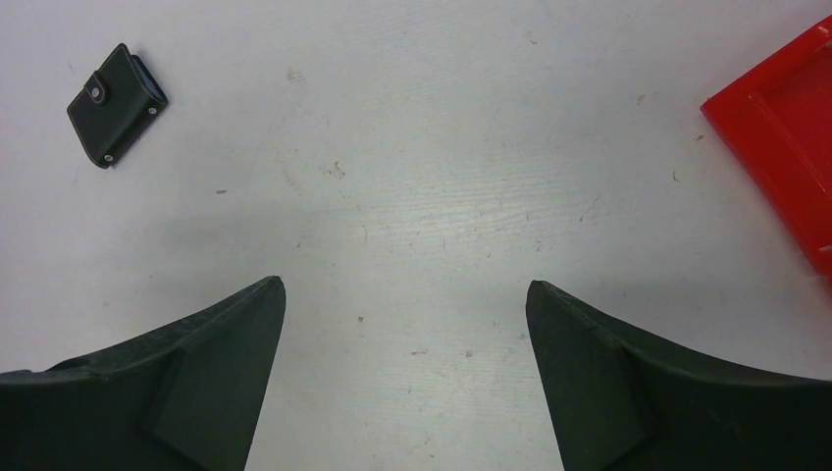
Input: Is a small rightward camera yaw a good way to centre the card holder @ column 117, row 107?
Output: no
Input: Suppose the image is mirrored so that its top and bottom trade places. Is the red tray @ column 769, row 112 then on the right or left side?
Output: right
